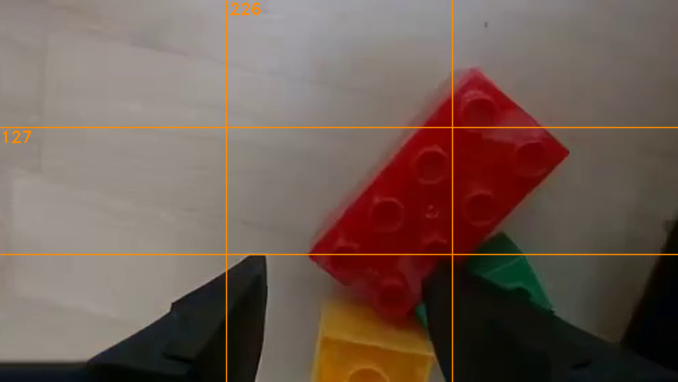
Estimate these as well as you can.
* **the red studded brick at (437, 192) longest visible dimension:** 2.5 inches.
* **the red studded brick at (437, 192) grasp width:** 1.3 inches.
